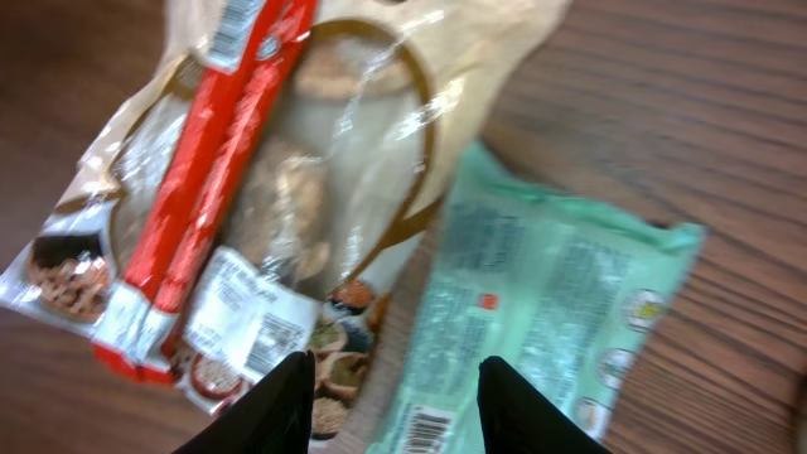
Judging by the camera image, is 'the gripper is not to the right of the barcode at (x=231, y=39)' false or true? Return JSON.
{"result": "false"}
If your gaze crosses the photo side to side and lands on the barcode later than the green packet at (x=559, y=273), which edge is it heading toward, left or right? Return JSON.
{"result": "left"}
